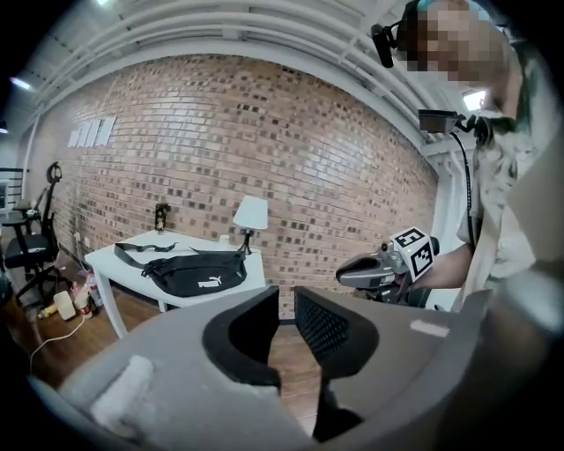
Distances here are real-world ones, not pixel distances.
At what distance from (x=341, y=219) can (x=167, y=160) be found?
143.3 cm

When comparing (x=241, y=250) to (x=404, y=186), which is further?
(x=404, y=186)

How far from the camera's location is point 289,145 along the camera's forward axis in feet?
2.933

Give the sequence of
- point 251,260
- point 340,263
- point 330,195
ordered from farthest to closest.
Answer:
point 340,263, point 330,195, point 251,260

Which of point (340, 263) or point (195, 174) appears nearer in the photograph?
point (195, 174)

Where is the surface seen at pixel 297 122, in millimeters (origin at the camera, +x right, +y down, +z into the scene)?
(103, -772, 876)

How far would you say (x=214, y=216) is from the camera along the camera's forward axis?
33.79 inches

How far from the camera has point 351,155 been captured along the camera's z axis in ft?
3.345

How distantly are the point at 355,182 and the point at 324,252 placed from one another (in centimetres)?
67.6

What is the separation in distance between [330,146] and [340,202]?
46.9cm

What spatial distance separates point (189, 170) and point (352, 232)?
4.636 ft

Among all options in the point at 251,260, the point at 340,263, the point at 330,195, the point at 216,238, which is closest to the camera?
the point at 251,260

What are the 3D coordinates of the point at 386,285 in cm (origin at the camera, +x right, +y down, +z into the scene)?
(21.1, 13.0, 21.9)

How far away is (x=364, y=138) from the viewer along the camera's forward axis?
102.6 cm

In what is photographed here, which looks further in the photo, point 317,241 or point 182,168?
point 317,241

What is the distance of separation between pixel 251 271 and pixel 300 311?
581 mm

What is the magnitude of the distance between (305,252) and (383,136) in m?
1.473

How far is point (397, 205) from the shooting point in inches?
49.39

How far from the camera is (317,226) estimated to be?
1.047 meters

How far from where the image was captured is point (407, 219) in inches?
53.13

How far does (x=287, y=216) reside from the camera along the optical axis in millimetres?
976

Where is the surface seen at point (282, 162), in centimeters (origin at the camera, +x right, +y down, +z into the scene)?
(-1.1, -43.7, 90.4)

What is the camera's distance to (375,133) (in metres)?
1.048
